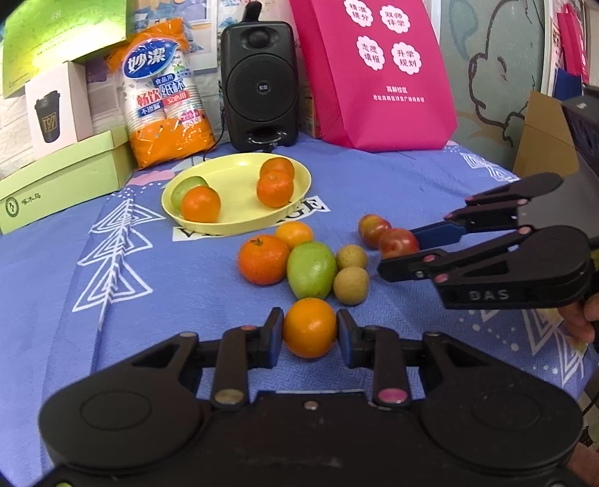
Q1. The yellow plate seen at (232, 221) — depth?
A1. ~281 millimetres.

Q2. between the green mango seen at (312, 268) and the spot at (179, 116) which is further from camera
A2. The spot at (179, 116).

Q3. Is the spot at (347, 254) in front of the spot at (397, 392), as seen from the camera? Answer yes or no.
A3. No.

Q4. Tell me the distance from the camera to the spot at (403, 85).
A4. ~442 millimetres.

Q5. Give an estimate of the distance between the spot at (347, 254) and the yellow plate seen at (232, 221).
A5. ~135 millimetres.

